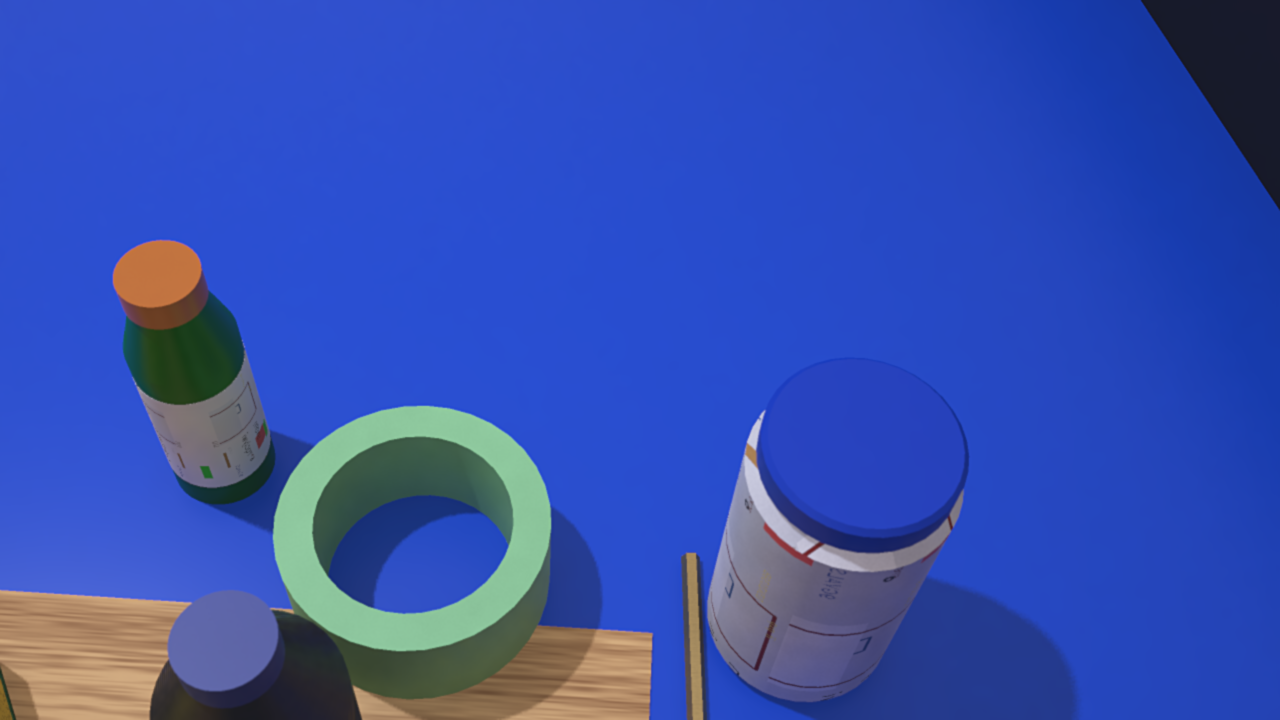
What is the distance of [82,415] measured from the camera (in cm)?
59.0

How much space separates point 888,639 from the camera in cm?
50.8

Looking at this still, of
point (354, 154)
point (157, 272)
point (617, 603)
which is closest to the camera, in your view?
point (157, 272)

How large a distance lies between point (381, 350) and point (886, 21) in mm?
355

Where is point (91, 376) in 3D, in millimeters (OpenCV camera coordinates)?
(-244, 7, 601)

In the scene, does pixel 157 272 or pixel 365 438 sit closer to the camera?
pixel 157 272

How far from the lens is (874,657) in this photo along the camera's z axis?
0.515 m

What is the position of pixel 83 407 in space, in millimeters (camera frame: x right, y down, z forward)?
(-243, 21, 592)

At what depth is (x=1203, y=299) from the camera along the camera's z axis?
2.199ft

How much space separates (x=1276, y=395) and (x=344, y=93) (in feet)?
1.599

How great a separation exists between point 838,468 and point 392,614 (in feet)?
0.576

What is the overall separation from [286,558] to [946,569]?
0.892 ft

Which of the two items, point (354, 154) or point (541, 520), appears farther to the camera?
point (354, 154)

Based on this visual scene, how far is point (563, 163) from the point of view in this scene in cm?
69.3

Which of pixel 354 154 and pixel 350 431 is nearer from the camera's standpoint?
pixel 350 431

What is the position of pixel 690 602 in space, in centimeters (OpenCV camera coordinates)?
(2.1, 9.9, 55.1)

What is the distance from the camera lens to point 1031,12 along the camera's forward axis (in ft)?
2.576

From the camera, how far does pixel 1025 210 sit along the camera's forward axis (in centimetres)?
69.6

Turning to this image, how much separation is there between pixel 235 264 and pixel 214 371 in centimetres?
15.5

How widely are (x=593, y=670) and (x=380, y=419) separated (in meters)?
0.131

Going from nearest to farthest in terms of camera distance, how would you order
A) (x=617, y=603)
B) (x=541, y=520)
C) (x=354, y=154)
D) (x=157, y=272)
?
(x=157, y=272), (x=541, y=520), (x=617, y=603), (x=354, y=154)

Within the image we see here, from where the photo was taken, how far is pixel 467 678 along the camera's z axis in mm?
522

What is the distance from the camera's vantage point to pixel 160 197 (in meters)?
0.662
